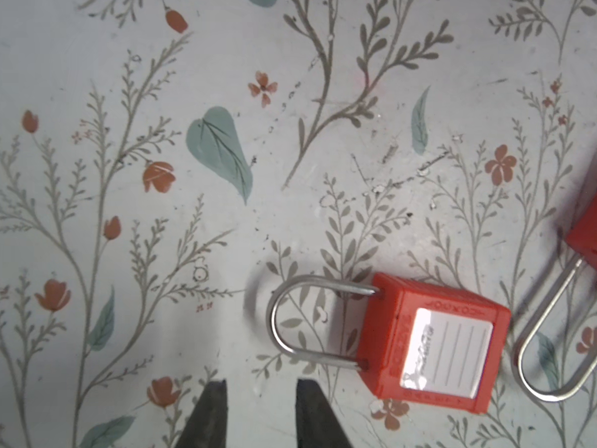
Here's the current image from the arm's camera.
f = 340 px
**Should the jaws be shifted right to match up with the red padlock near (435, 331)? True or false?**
true

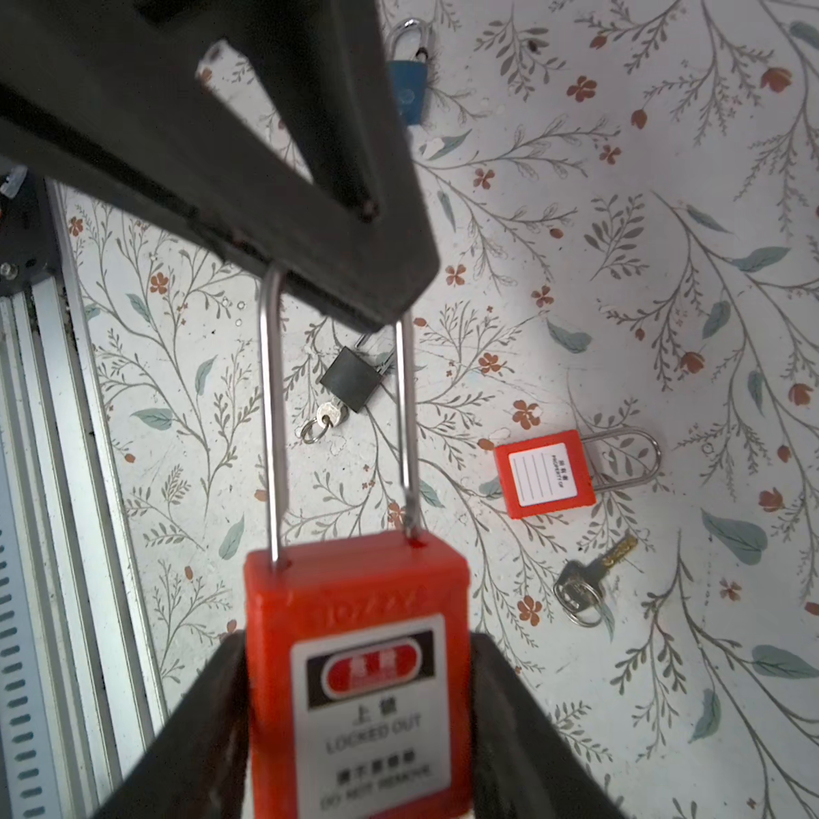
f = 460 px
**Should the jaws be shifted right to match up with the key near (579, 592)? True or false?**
true

